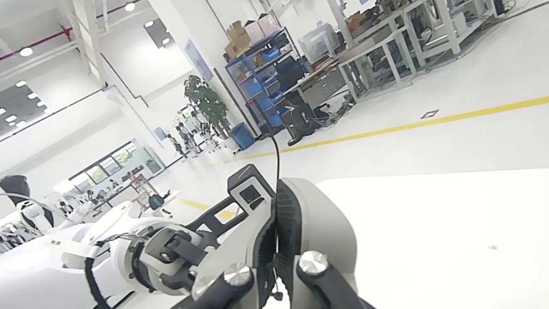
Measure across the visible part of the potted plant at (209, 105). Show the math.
Actual size ~ 125.9 cm
Endpoints: (186, 80), (230, 127)
Apparent size = sqrt((230 - 186)**2 + (127 - 80)**2) = 64 px
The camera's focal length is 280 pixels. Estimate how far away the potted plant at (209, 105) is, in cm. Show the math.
Depth = focal length * actual size / apparent size = 280 * 125.9 / 64 = 550.8 cm
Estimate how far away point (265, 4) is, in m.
6.284
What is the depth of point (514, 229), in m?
0.375
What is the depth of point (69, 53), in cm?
636.7
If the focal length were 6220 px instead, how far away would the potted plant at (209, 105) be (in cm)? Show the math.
Depth = focal length * actual size / apparent size = 6220 * 125.9 / 64 = 12235.9 cm
